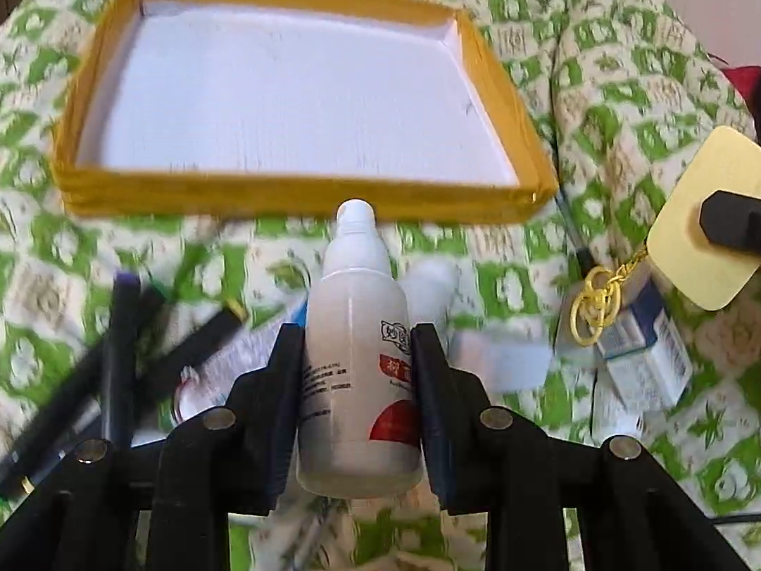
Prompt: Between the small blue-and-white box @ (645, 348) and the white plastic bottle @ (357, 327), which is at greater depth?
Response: small blue-and-white box

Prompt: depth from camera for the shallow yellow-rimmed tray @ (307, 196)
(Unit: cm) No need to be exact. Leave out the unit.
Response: 23

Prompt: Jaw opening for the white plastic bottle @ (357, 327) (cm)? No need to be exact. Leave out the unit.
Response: 3

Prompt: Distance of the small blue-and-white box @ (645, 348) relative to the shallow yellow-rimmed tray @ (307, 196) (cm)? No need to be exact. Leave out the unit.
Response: 20

